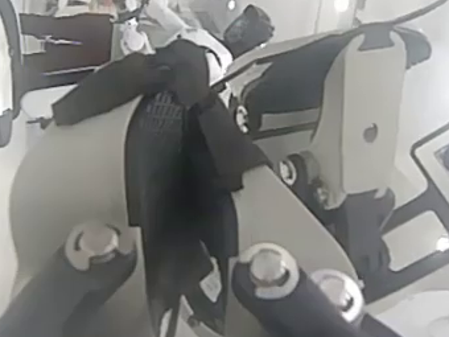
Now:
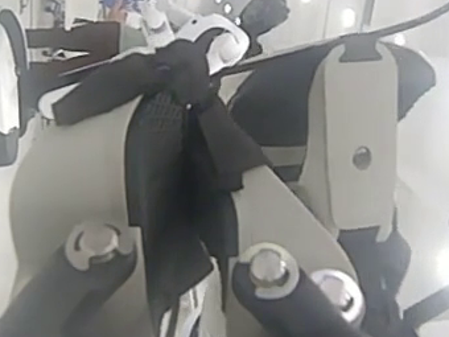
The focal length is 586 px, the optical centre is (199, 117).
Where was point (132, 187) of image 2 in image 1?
moved
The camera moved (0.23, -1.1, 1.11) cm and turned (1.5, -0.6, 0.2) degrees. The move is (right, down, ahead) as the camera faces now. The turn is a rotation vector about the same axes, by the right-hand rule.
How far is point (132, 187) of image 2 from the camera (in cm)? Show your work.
Match in image 1: it moved, so can't triangulate
Depth by eye ≈ 12.5 cm
